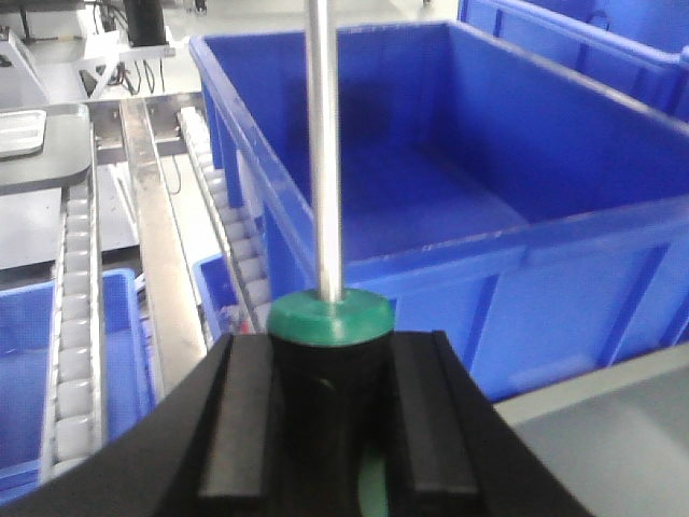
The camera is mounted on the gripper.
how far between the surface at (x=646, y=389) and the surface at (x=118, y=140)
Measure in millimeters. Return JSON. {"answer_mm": 832}
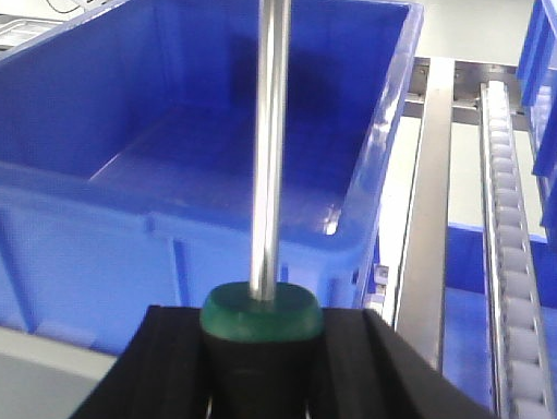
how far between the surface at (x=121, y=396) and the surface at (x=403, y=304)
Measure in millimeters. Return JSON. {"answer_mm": 395}
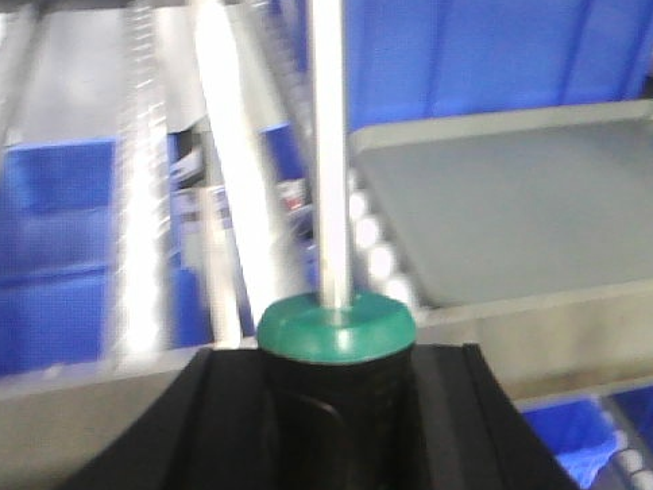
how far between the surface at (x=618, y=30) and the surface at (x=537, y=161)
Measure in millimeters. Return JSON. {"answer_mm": 149}
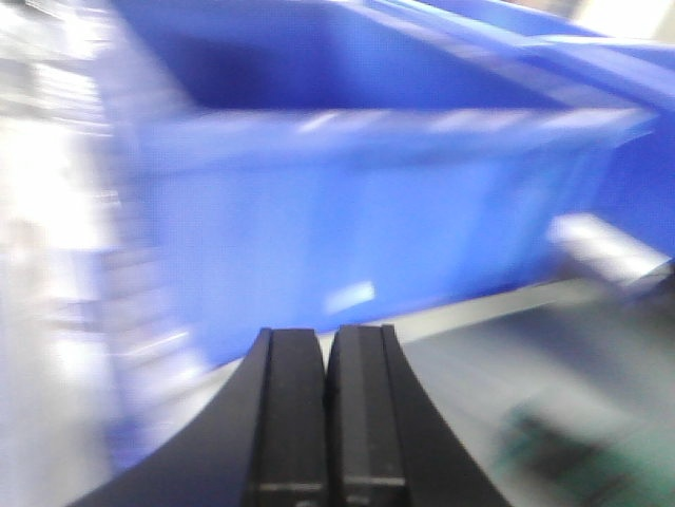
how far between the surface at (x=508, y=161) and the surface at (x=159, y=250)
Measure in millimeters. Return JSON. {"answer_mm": 239}
